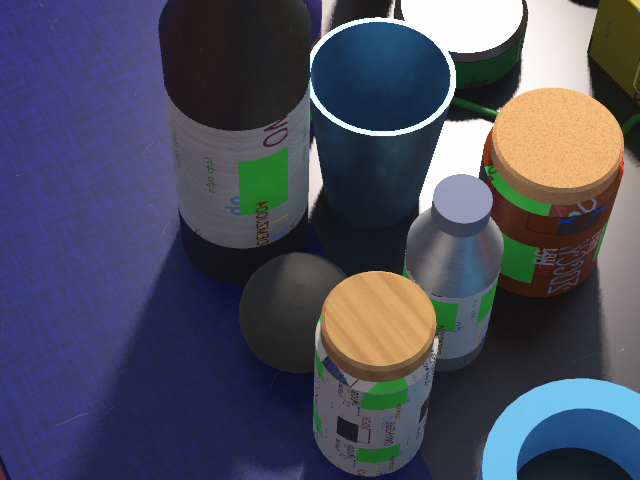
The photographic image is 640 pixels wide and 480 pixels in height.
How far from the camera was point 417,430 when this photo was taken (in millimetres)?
808

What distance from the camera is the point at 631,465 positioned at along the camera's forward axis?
830 millimetres

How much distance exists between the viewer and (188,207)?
856 millimetres

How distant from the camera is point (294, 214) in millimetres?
864

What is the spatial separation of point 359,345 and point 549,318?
19.0 centimetres

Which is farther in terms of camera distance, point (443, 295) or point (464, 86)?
point (464, 86)

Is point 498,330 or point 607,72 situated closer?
point 498,330

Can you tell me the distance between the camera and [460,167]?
3.110 ft

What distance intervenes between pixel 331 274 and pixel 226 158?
0.091 m

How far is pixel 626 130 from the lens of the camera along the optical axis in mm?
959

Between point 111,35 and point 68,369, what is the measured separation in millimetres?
245

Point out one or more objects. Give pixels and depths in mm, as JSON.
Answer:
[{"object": "bottle", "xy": [457, 265], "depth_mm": 784}]

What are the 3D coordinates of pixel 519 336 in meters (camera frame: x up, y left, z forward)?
(-0.055, -0.115, 0.884)

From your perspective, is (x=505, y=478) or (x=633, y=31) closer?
(x=505, y=478)

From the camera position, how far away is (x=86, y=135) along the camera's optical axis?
0.957 metres

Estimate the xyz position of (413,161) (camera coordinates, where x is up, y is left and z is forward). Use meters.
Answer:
(0.044, -0.052, 0.859)

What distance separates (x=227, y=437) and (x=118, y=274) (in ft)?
0.408

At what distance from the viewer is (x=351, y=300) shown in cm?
75.1
